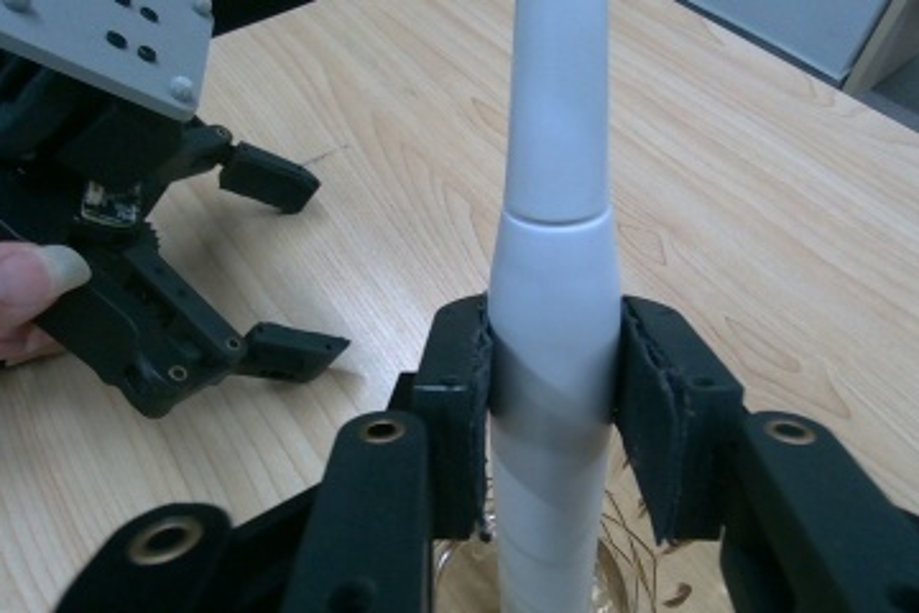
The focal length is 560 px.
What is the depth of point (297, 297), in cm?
25.4
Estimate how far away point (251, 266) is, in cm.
26.4
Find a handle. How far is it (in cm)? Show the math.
Pixel: (552, 274)
Opposite edges: (488, 306), (619, 306)
Size in the image = 619 - 488 = 131 px
Physical size ~ 2.0 cm
Distance from the camera = focal length * physical size / size in the image = 560 * 2.0 / 131 = 8.5 cm
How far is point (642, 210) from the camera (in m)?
0.282
